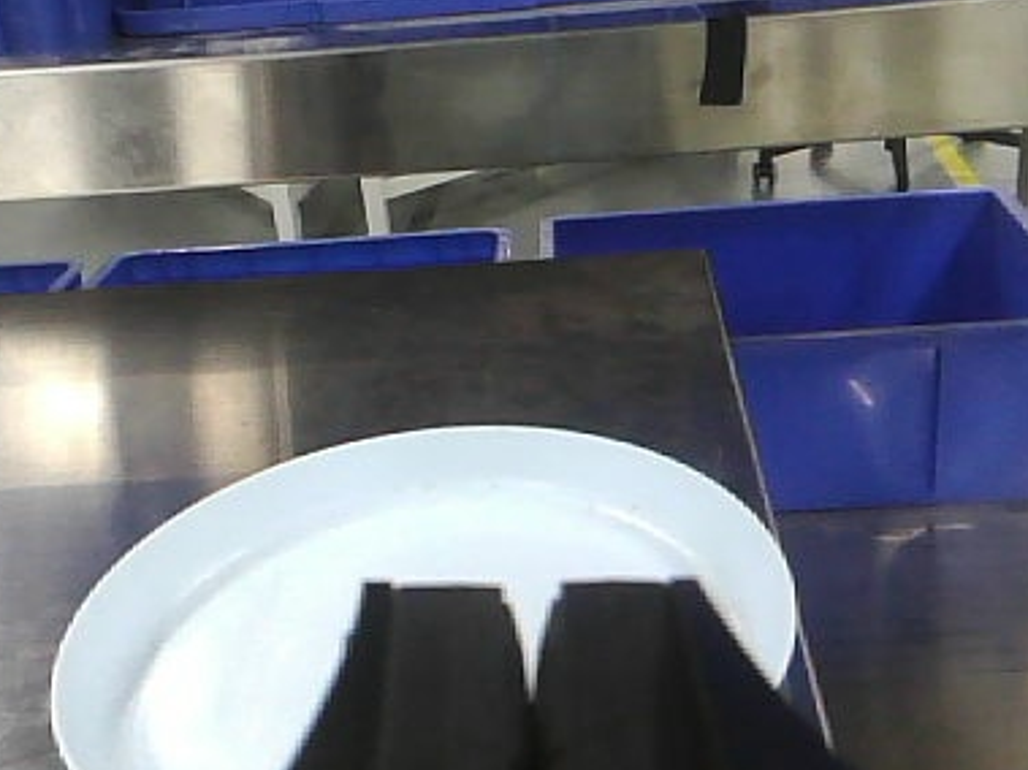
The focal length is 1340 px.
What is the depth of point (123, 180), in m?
0.61
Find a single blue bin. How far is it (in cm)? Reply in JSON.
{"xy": [877, 345], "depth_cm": 108.0}
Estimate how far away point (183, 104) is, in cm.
59.5
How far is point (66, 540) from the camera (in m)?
0.43
